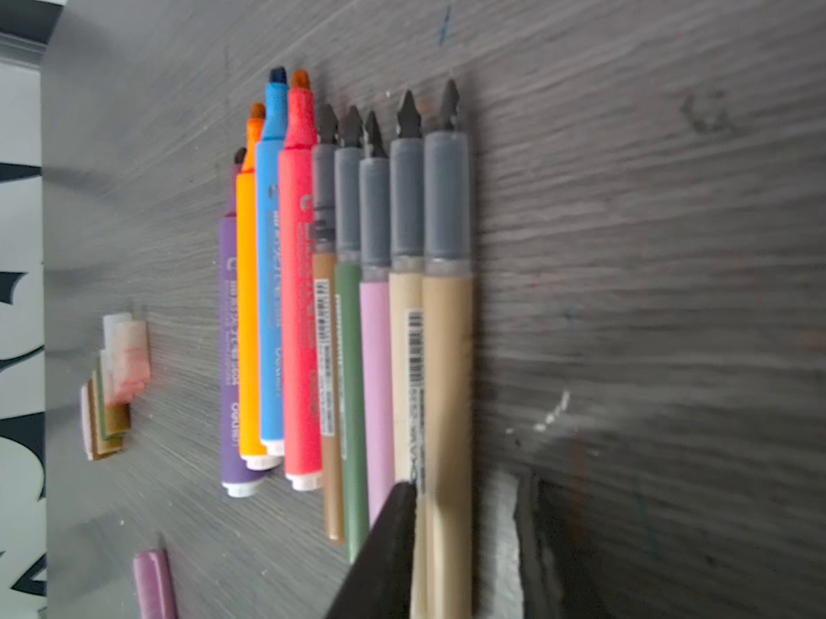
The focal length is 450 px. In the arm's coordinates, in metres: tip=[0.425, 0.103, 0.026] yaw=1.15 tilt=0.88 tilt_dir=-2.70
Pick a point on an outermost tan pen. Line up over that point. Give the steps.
Outermost tan pen: pixel (447, 362)
Where the gripper would land: (499, 484)
Error right in the picture ≈ -0.007 m
Error up in the picture ≈ 0.026 m
Picture right, in the arm's axes = (cos(yaw), sin(yaw)) = (cos(1.15), sin(1.15)) = (0.408, 0.913)
Picture up, in the arm's axes = (-sin(yaw), cos(yaw)) = (-0.913, 0.408)
Move = error right × picture right + error up × picture up = -0.007 × (0.408, 0.913) + 0.026 × (-0.913, 0.408) = (-0.027, 0.004) m
Goal = tip + move = (0.425, 0.103) + (-0.027, 0.004) = (0.398, 0.107) m
Distance to move = √((-0.027)² + 0.004²) = 0.027 m
Lined up before the move (within 0.02 m)? 0.027 ≥ 0.02, so no
